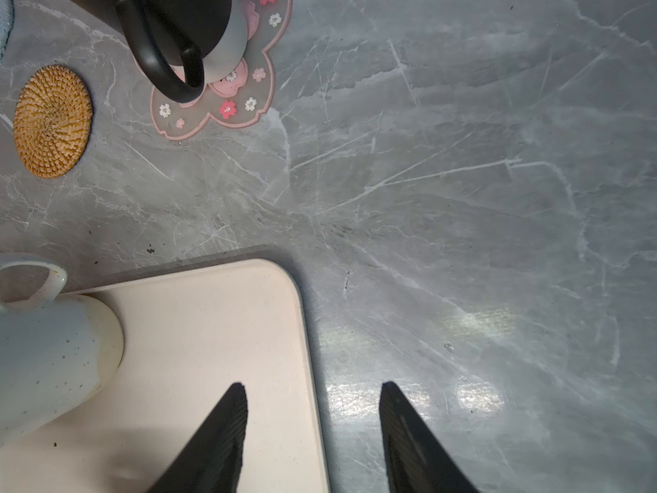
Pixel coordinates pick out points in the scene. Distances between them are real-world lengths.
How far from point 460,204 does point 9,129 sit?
18.13 inches

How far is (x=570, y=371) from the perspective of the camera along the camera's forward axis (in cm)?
18.0

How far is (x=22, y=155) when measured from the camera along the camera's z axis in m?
0.27

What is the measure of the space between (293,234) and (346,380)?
0.11 m

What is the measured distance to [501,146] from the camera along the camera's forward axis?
0.19 m

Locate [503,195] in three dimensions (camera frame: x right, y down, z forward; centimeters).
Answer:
(11.3, -3.1, 18.6)

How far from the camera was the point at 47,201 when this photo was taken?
0.884ft

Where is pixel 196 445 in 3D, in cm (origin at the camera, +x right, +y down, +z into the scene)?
(-3.2, 4.5, 6.7)

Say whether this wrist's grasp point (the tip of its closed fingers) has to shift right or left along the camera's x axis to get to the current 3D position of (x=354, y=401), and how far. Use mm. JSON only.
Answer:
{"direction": "right", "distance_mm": 25}

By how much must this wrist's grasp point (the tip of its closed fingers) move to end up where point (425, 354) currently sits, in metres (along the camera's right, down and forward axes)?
(0.073, 0.021, 0.101)

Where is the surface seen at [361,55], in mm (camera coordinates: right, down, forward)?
(24, -133, 203)

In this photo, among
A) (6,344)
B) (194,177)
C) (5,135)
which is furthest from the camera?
(5,135)

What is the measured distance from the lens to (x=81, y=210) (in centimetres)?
26.0

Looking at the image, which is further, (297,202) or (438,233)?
(297,202)

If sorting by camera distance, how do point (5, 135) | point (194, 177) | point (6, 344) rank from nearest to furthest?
point (6, 344)
point (194, 177)
point (5, 135)

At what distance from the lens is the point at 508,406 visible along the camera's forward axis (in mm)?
187

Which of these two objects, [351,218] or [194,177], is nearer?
[351,218]

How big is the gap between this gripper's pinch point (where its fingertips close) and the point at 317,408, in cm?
12.8

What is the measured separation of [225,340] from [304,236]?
0.10 m

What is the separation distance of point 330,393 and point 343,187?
5.69 inches

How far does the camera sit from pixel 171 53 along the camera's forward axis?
18.0 centimetres

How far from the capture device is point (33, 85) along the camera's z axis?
26.6 cm

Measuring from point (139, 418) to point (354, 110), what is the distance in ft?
1.01

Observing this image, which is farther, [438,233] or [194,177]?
[194,177]

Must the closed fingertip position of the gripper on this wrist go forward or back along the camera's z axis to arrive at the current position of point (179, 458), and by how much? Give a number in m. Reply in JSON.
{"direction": "back", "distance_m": 0.032}

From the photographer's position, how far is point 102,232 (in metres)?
0.25

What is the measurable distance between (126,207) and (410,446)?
0.29m
